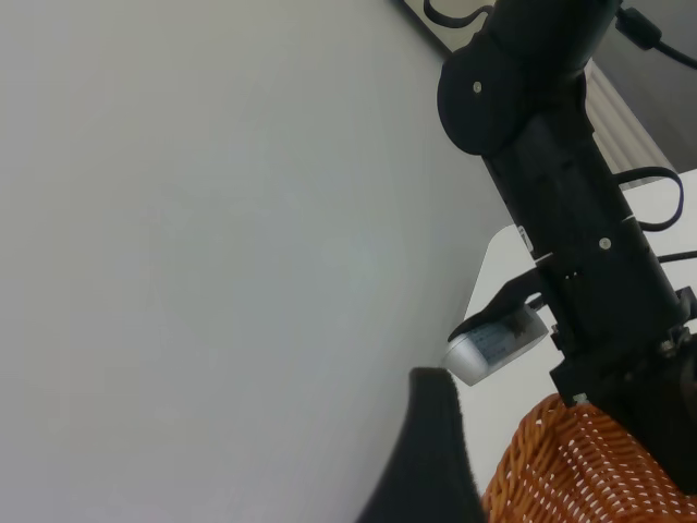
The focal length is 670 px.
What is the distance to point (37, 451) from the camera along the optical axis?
556 millimetres

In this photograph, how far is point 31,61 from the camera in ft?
2.03

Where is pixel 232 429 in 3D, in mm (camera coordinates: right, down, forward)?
(-127, 166, 694)

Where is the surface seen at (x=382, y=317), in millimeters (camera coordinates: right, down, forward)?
(37, 64, 893)

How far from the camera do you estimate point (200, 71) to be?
0.75 meters

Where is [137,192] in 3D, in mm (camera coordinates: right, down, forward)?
(-216, -78, 667)

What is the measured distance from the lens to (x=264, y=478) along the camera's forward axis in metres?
0.71

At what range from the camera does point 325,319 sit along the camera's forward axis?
816 mm

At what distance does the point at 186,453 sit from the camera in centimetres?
65.2

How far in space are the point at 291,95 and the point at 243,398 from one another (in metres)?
0.39

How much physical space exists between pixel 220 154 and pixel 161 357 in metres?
0.24

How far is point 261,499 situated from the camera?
70.1cm

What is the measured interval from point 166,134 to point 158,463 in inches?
13.12

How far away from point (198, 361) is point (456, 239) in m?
0.50

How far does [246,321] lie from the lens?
28.82 inches

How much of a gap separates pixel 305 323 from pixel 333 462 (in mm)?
165

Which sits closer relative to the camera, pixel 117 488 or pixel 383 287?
pixel 117 488

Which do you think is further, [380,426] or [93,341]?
[380,426]

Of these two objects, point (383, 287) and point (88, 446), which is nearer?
point (88, 446)

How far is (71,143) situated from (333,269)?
341 mm

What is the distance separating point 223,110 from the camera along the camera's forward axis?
76.6 centimetres
